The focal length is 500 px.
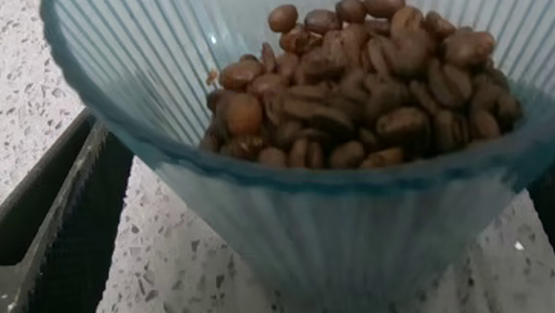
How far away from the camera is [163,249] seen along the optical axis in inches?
6.39

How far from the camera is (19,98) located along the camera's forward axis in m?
0.20

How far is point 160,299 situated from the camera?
6.09 inches

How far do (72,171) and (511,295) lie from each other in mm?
121

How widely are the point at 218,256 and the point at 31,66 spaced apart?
0.396ft

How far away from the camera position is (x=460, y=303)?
14.3 cm

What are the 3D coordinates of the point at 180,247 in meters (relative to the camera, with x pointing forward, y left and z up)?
(0.162, 0.031, -0.029)

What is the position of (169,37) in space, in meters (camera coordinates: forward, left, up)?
(0.119, 0.026, 0.029)

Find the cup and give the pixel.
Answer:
(365, 79)

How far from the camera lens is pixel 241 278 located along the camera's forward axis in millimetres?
155

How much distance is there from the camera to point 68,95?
7.75 inches

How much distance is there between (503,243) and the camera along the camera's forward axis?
0.489ft

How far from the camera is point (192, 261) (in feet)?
0.52
